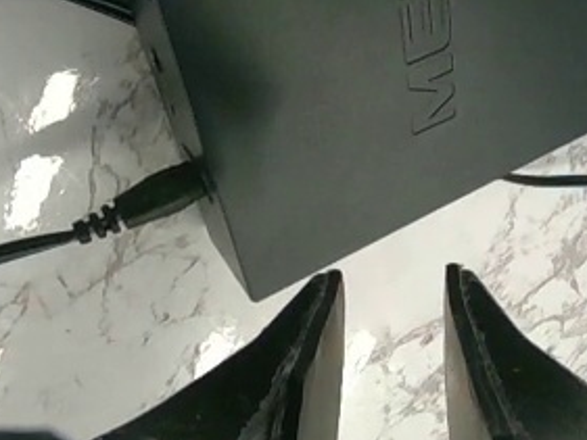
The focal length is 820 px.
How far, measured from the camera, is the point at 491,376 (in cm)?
9.4

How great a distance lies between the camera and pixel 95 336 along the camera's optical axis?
7.98 inches

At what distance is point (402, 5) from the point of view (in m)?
0.15

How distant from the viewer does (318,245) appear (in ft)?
0.58

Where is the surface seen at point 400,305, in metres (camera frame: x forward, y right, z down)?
(0.253, 0.033, 0.026)

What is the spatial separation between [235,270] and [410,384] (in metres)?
0.13

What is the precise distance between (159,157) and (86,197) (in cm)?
1.7

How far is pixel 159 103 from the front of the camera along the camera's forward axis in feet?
0.57

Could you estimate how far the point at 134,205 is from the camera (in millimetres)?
163

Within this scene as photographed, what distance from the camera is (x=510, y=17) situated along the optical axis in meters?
0.17

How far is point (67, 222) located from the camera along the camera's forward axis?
180mm

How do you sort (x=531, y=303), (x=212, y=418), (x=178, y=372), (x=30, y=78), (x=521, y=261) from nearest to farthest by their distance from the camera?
(x=212, y=418) → (x=30, y=78) → (x=178, y=372) → (x=521, y=261) → (x=531, y=303)

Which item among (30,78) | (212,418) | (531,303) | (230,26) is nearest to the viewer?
(212,418)

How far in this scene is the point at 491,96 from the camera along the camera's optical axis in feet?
0.58

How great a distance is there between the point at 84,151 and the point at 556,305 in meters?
0.20

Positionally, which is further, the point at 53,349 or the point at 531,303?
the point at 531,303

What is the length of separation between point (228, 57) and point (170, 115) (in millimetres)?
35

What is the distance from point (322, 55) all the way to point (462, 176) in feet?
0.18

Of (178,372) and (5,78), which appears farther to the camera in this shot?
(178,372)

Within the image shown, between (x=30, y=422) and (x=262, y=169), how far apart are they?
0.10 m

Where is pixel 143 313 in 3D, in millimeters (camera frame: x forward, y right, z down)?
(206, -36, 23)

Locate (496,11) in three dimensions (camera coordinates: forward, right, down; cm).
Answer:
(16.3, 4.1, -4.3)

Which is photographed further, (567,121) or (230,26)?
(567,121)
